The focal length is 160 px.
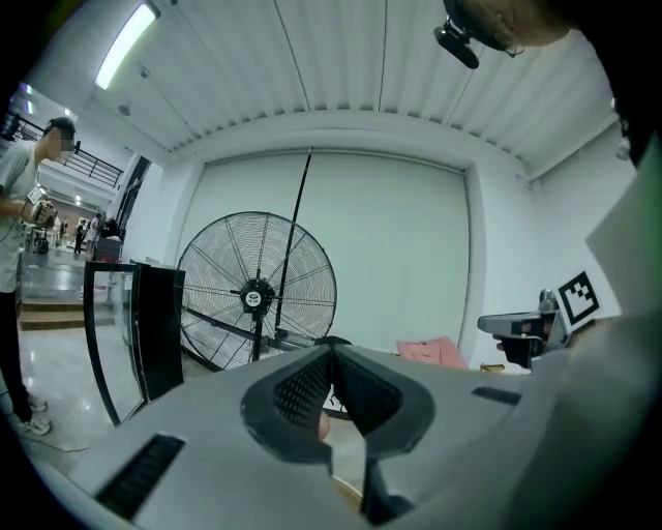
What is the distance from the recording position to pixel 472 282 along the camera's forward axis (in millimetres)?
1142

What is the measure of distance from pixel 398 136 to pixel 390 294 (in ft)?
4.984

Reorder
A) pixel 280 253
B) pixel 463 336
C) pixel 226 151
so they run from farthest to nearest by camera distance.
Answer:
pixel 226 151 → pixel 463 336 → pixel 280 253

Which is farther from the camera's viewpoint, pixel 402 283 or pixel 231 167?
pixel 231 167

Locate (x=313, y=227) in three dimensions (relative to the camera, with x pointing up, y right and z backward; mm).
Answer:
(374, -157, -1463)

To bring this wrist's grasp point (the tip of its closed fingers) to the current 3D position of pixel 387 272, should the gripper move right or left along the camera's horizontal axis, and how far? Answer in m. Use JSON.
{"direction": "right", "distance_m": 0.490}

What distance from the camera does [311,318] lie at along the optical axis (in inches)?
30.70

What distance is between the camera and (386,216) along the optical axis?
1.365 m

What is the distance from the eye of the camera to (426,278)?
125.6 cm

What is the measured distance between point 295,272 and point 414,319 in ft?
3.649

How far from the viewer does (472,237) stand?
119.6cm

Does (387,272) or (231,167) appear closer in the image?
(387,272)

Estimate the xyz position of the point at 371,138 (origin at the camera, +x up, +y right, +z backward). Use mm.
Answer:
(1279, 413, -1274)

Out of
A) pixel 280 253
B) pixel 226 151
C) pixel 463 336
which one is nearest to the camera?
pixel 280 253

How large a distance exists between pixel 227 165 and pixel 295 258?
2.156 meters

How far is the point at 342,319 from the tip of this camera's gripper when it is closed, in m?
1.301

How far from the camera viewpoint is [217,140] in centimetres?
154.0

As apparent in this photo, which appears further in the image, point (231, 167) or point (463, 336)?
point (231, 167)

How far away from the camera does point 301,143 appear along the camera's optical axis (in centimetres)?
148.0

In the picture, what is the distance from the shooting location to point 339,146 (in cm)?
146.2

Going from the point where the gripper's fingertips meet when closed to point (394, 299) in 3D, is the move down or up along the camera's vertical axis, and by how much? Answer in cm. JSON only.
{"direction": "down", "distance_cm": 23.7}

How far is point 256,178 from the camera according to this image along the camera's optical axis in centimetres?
163.6

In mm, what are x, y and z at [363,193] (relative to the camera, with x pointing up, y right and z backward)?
(714, 323, -1421)

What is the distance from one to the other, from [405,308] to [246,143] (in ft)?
8.380

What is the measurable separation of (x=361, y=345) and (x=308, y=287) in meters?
0.872

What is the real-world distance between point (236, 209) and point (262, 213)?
131.8cm

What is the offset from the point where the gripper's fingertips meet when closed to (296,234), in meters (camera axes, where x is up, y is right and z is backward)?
(0.209, -0.175, -0.636)
